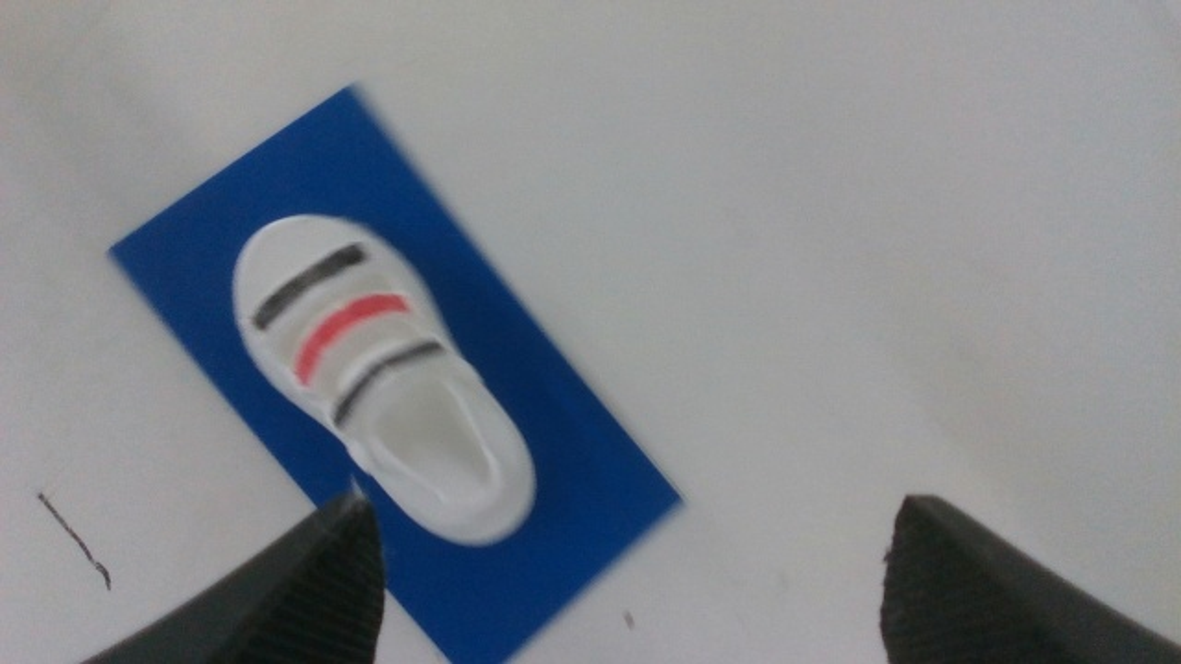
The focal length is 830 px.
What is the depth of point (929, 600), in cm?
10.6
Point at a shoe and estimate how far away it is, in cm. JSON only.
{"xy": [345, 340], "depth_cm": 25.9}
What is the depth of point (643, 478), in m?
0.312
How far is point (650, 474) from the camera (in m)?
0.312
